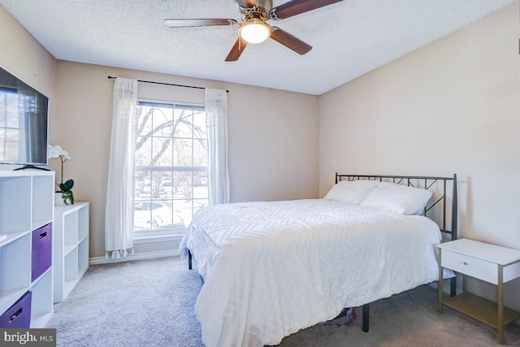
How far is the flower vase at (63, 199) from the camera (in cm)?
259.4
